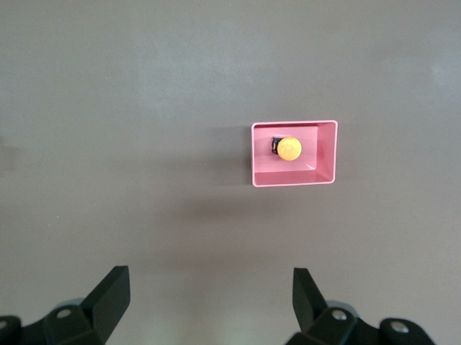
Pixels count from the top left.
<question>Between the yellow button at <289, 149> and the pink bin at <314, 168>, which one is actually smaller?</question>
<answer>The yellow button</answer>
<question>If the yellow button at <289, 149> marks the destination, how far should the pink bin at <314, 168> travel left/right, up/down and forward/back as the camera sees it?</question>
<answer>6.9 cm to the left; 3.0 cm up; 9.4 cm back</answer>
